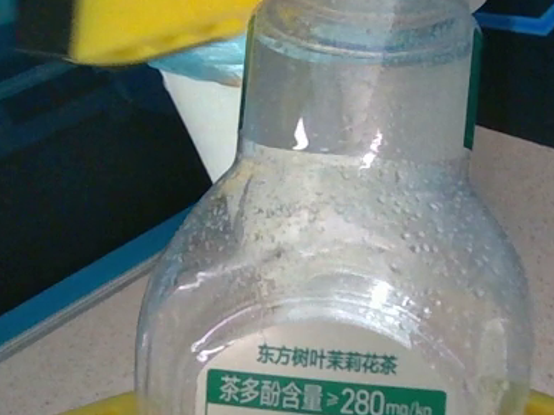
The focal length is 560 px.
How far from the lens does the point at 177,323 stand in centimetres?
7.4

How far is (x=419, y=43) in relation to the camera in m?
0.084

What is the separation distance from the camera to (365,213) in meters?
0.077

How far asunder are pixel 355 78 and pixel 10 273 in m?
0.700

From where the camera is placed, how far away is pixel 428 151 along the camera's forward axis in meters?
0.083

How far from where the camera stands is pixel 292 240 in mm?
75

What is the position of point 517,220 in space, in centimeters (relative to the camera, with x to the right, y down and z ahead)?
(25.2, 1.4, 57.6)

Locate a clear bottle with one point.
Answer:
(332, 290)

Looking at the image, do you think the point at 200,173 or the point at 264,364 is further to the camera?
the point at 200,173

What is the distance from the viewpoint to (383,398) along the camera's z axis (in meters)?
0.067

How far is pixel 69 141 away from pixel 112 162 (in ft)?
0.193

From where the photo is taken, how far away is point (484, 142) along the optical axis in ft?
2.338

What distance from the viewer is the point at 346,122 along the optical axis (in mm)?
83

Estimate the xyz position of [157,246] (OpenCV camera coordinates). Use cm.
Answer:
(-15.7, 5.1, 74.7)

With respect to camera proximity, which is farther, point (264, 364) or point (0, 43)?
point (0, 43)

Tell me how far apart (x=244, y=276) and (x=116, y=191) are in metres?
0.684

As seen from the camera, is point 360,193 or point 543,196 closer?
point 360,193
